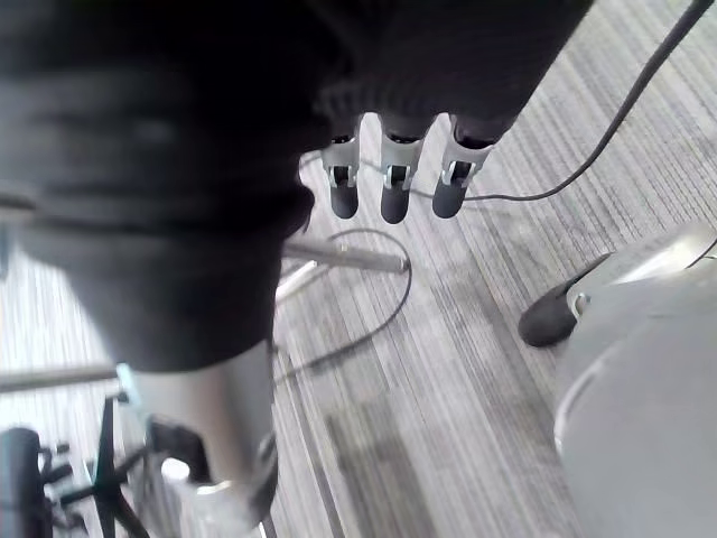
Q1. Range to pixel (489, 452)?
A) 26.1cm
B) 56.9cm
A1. B)

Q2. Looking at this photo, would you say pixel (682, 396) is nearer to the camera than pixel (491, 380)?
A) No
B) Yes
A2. B)

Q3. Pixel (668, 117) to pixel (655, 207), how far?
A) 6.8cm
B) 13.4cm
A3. B)

